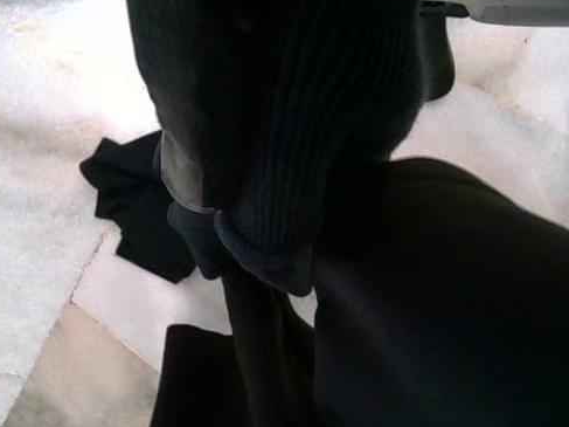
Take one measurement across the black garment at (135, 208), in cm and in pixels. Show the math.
True size ≈ 16.4 cm
Edges: (118, 145), (152, 271)
Size in the image = sqrt((152 - 118)^2 + (271 - 145)^2) = 131 px
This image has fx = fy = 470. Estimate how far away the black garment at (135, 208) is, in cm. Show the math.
Distance from the camera = focal length * true size / size in the image = 470 * 16.4 / 131 = 58.8 cm
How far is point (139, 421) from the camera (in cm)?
60.4
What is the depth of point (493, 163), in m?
0.592
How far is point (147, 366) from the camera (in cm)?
59.9
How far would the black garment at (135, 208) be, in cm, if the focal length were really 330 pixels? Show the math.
Distance from the camera = focal length * true size / size in the image = 330 * 16.4 / 131 = 41.3 cm
